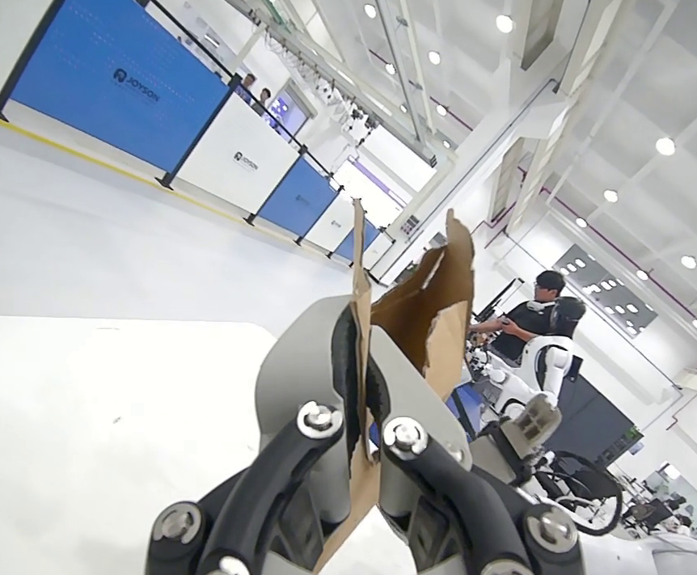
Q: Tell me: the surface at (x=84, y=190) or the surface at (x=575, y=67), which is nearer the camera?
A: the surface at (x=84, y=190)
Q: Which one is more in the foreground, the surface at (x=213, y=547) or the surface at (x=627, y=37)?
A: the surface at (x=213, y=547)
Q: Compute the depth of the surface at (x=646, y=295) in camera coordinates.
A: about 6.52 m
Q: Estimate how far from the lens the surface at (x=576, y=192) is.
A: about 6.77 m
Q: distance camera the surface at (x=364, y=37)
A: about 7.19 m
